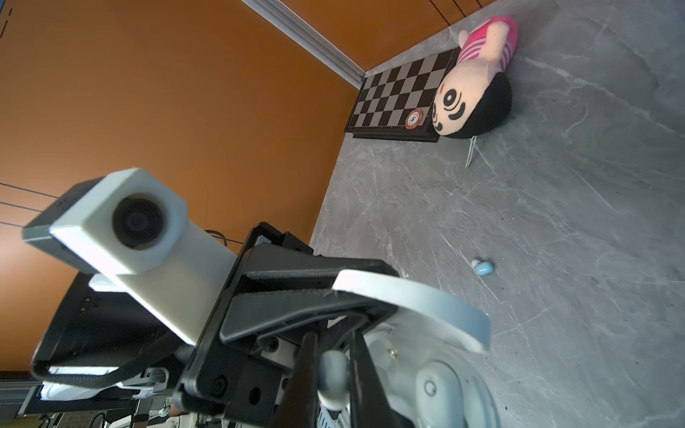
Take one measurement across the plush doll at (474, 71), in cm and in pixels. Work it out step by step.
Actual size ≈ 16.2 cm
Opposite edges: (469, 137), (479, 25)
Apparent size = √((479 - 469)² + (137 - 25)²) = 112 px
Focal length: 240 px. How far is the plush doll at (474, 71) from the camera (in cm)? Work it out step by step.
Distance from the camera = focal length · actual size / apparent size = 240 · 16.2 / 112 = 34.7 cm
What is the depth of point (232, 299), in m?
0.12
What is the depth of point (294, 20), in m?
0.71
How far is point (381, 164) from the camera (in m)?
0.58
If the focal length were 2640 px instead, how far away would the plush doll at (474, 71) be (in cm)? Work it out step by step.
Distance from the camera = focal length · actual size / apparent size = 2640 · 16.2 / 112 = 381.9 cm
